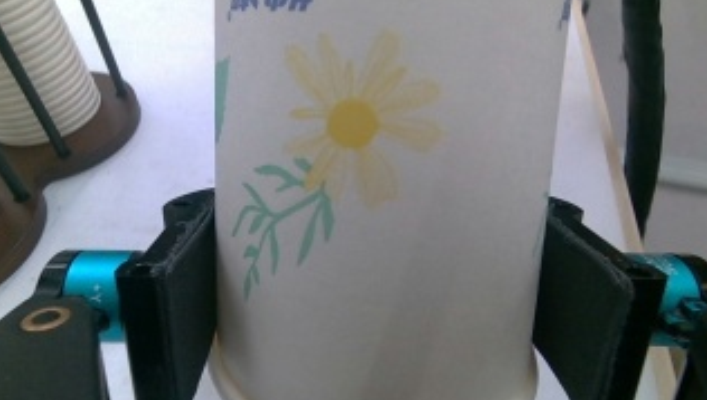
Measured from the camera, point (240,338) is 0.084 m away.
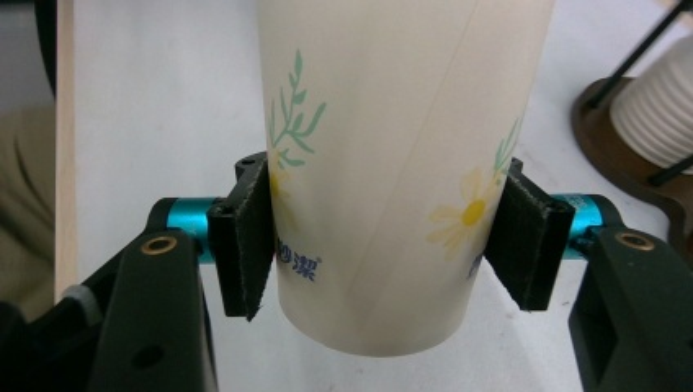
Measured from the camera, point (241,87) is 0.229 m away.
